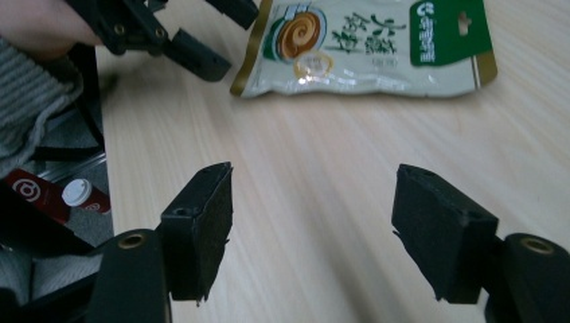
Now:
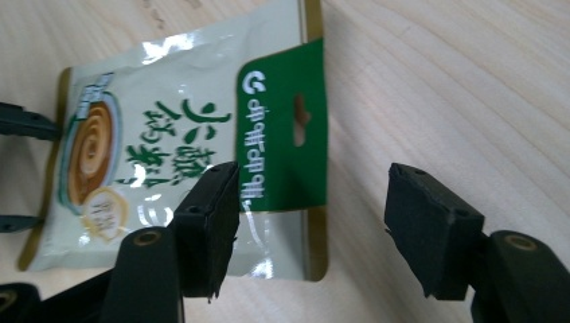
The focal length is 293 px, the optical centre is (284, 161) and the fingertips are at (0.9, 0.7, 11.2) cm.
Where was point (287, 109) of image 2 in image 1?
[450, 22]
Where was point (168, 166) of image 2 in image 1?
[362, 44]
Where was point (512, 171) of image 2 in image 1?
out of view
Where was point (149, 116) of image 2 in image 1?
[348, 19]
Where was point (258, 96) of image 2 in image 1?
[428, 16]
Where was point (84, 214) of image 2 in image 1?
[295, 63]
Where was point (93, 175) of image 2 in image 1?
[303, 44]
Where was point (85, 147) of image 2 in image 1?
[295, 31]
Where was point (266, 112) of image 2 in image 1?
[434, 23]
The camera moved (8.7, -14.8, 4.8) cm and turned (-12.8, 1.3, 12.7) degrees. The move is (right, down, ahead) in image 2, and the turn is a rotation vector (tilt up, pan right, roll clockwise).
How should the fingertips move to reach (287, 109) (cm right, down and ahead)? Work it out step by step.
Same point in image 1: (450, 22)
Lens distortion: small
Corrected for the turn = (450, 22) rotated by (12.8, -1.3, -12.7) degrees = (420, -107)
Parallax in y = -107 - 109 = -216 px
Pixels from centre = -107 - 161 = -268 px
Depth = (focal length · move down - pixels from centre · move ahead) / parallax = (293 · (-14.8) - (-268) · 4.8) / (-216) = (-4336.4 - (-1286.4)) / (-216) = -3050 / (-216) = 14.1 cm
Right of the camera = (x - centre x) · depth / focal length = (287 - 284) · 14.1 / 293 = 0.1 cm
Down from the camera = (y - centre y) · depth / focal length = (109 - 161) · 14.1 / 293 = -2.5 cm
From the fingertips = (right, down, depth) - fingertips = (0.1, -2.5, 14.1) - (0.9, 0.7, 11.2) = (-0.8, -3.2, 2.9) cm
Between the fingers? no
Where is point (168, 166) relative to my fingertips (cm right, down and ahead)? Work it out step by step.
Same point in image 1: (362, 44)
Lens distortion: small
Corrected for the turn = (362, 44) rotated by (12.8, -1.3, -12.7) degrees = (326, -56)
Parallax in y = -56 - 166 = -222 px
Pixels from centre = -56 - 161 = -217 px
Depth = (focal length · move down - pixels from centre · move ahead) / parallax = (293 · (-14.8) - (-217) · 4.8) / (-222) = (-4336.4 - (-1041.6)) / (-222) = -3294.8 / (-222) = 14.8 cm
Right of the camera = (x - centre x) · depth / focal length = (168 - 284) · 14.8 / 293 = -5.9 cm
Down from the camera = (y - centre y) · depth / focal length = (166 - 161) · 14.8 / 293 = 0.3 cm
From the fingertips = (right, down, depth) - fingertips = (-5.9, 0.3, 14.8) - (0.9, 0.7, 11.2) = (-6.8, -0.4, 3.6) cm
Between the fingers? no
